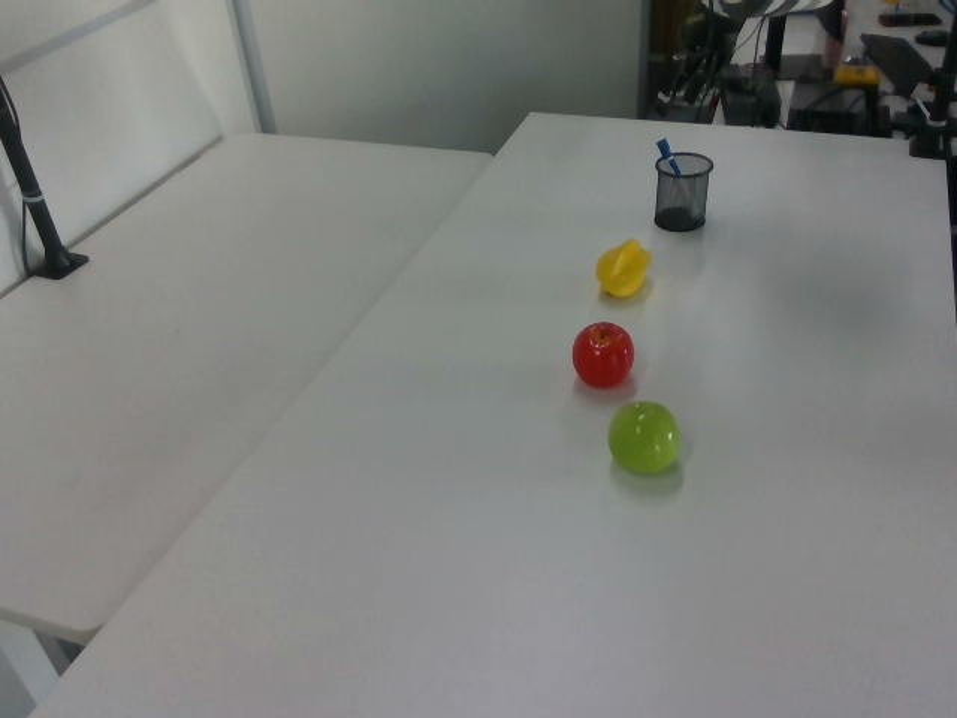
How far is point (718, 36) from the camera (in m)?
1.261
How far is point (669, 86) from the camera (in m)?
1.307
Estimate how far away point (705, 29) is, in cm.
126.1
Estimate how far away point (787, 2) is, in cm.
110.0
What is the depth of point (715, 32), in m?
1.257
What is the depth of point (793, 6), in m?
1.117
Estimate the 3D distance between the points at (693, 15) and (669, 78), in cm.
8.8
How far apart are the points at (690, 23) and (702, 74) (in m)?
0.116
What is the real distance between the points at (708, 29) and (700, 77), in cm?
12.8
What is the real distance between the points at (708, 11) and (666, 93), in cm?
12.1
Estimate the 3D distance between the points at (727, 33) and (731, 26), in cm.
1.2
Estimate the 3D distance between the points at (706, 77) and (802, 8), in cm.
24.1
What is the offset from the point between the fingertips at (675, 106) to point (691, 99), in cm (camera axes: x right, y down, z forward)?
2.8, -1.5, 1.3
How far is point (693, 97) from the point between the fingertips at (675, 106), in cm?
3.5
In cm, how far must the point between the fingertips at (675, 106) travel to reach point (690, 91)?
3.7
